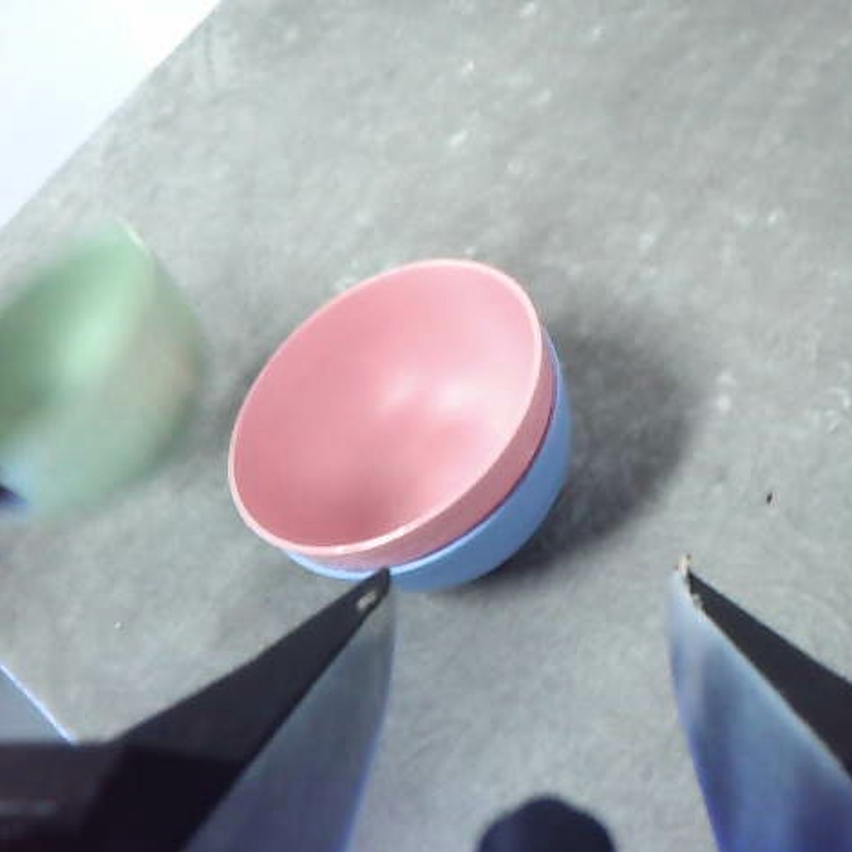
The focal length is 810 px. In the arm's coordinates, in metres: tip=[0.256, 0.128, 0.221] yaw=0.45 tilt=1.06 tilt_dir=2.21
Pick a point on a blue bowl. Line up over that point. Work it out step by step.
Blue bowl: pixel (501, 534)
Going straight down, the gripper lands at: (708, 847)
Offset right in the image ≈ -0.056 m
Offset up in the image ≈ 0.096 m
Image right, in the arm's axes = (cos(yaw), sin(yaw)) = (cos(0.45), sin(0.45)) = (0.900, 0.435)
Image up, in the arm's axes = (-sin(yaw), cos(yaw)) = (-0.435, 0.900)
Move = offset right × image right + offset up × image up = -0.056 × (0.900, 0.435) + 0.096 × (-0.435, 0.900) = (-0.092, 0.062) m
Target = tip + move = (0.256, 0.128) + (-0.092, 0.062) = (0.164, 0.190) m
Length of the move = √((-0.092)² + 0.062²) = 0.111 m
Lined up to begin with (within 0.02 m)? 0.111 ≥ 0.02, so no
